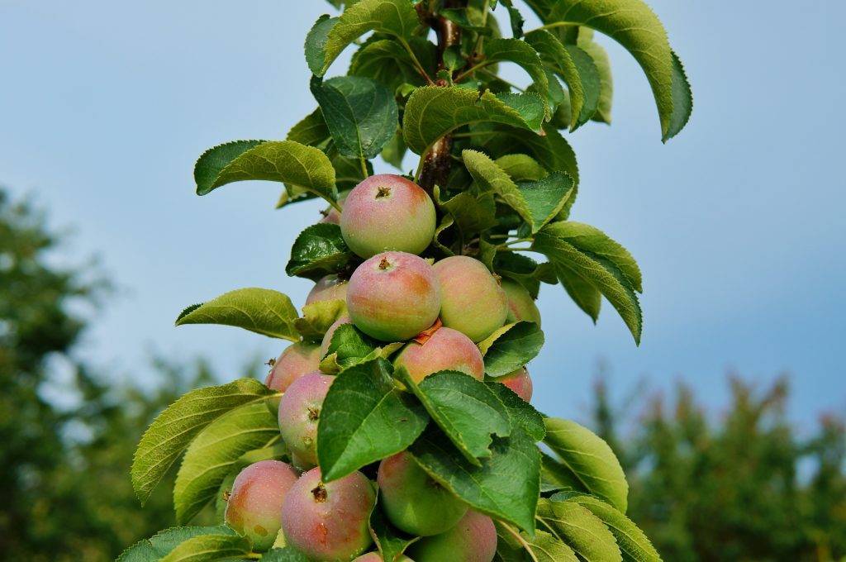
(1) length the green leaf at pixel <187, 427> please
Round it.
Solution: 9 cm.
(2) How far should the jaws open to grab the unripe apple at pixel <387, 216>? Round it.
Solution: 5 cm.
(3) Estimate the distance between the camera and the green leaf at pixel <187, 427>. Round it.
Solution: 70 cm.
